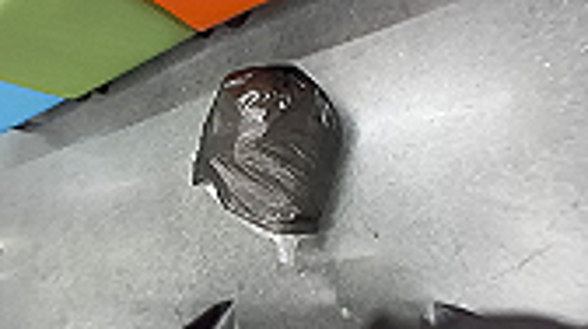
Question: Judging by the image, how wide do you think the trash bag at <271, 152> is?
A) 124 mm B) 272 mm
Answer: B) 272 mm

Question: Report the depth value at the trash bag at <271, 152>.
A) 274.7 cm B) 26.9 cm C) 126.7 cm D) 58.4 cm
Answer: D) 58.4 cm

